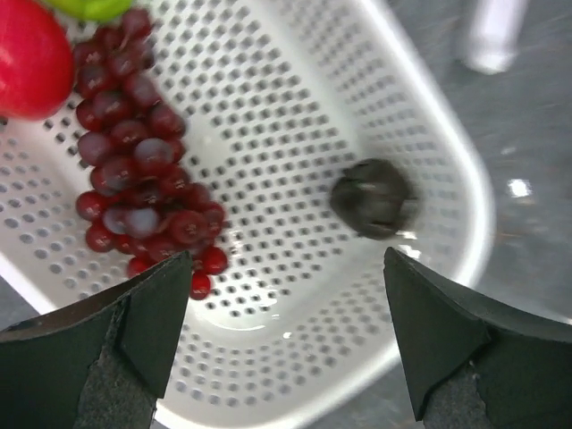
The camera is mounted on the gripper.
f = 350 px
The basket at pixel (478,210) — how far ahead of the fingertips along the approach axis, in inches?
2.0 inches
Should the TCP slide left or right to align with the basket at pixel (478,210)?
right
